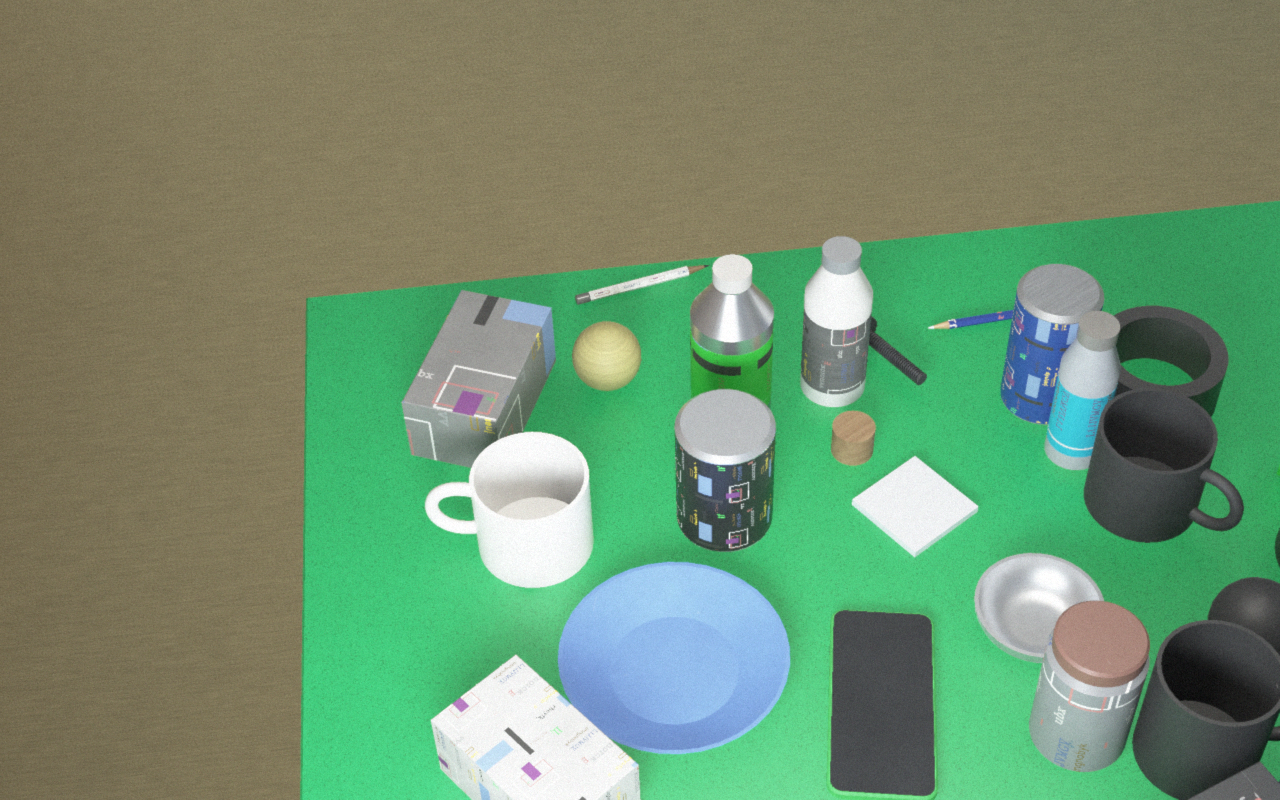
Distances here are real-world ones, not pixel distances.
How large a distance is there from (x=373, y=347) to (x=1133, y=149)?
1479 millimetres

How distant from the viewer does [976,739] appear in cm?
128.7

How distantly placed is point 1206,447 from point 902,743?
335 millimetres

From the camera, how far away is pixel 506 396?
1.436 meters

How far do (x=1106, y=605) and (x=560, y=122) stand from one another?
1676 millimetres

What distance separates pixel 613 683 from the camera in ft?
4.340

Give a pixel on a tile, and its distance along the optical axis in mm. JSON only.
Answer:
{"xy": [915, 506], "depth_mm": 1423}

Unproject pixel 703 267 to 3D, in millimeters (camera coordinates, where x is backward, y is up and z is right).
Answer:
(-1615, 116, 56)

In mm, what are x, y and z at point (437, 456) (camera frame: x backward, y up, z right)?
(-1473, -45, -161)

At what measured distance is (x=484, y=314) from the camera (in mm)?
1499

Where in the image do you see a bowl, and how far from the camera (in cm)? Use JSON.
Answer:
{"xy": [1029, 601], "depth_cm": 136.2}

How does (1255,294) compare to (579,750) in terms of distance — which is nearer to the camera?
(579,750)

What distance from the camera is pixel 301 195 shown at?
8.688ft

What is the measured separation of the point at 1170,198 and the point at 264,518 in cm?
132.0

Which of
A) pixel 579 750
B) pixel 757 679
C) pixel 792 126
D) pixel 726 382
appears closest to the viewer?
pixel 579 750

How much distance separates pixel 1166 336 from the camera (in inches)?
59.41

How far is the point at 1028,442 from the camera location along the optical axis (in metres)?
1.473

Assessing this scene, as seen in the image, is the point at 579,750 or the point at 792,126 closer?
the point at 579,750

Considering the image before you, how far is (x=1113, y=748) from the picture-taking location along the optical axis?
4.089ft
